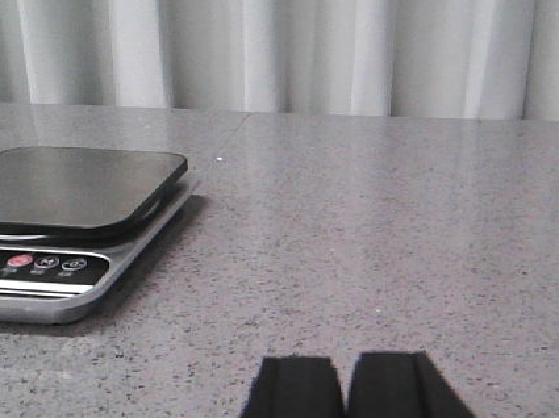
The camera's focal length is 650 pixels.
Input: What's the depth of the spot at pixel (309,180) in this frame? Tell me briefly.
Output: The depth is 54.4 cm.
Input: Estimate how far from the lens the scale at (45,222) is. Tell me briefly.
Output: It's about 36.5 cm away.
Input: Now determine: the spot at pixel (15,37) or the spot at pixel (361,289), which is farther from the camera? Tell me briefly.
Output: The spot at pixel (15,37) is farther.
